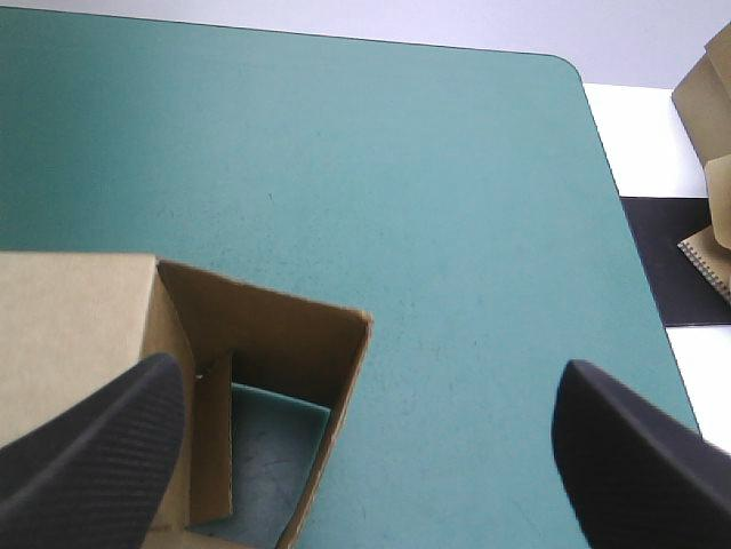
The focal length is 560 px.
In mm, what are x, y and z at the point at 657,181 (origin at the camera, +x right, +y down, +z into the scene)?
(458, -104, 888)

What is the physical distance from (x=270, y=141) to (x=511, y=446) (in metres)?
0.34

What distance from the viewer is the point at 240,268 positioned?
0.47 m

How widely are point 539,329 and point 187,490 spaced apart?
306 millimetres

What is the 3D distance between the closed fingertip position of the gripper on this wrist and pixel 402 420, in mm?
327

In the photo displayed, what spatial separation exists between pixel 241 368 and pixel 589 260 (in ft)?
1.11

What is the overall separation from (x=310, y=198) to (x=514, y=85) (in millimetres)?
288

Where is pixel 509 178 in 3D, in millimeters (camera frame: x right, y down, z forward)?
(148, -70, 571)

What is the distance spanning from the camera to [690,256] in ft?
2.62

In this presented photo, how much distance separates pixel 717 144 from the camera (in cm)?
90.4

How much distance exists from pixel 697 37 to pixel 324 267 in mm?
970

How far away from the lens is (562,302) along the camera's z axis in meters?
0.51

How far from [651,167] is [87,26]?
2.655 ft

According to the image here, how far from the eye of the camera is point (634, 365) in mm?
490

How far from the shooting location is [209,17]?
0.65 meters

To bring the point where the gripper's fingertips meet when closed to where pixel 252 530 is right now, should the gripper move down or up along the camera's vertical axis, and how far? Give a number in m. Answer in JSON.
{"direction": "down", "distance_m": 0.156}

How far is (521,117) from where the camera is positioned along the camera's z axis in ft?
2.03

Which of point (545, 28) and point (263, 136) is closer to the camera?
point (263, 136)

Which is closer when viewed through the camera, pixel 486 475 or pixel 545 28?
pixel 486 475

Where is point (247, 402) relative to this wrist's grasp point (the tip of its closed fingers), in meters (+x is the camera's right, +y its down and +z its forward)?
(-0.087, 0.082, 0.297)

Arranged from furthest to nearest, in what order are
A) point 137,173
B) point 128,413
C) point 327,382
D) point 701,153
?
point 701,153 > point 137,173 > point 327,382 > point 128,413

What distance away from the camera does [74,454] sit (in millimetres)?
80

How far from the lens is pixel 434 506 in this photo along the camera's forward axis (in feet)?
1.33

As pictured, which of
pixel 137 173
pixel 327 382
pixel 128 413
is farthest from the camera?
pixel 137 173

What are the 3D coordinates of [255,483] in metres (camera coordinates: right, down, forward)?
(-0.075, 0.163, 0.394)

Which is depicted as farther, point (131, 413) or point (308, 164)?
point (308, 164)

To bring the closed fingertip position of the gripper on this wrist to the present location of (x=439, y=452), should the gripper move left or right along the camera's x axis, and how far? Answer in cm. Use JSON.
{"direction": "right", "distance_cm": 5.5}
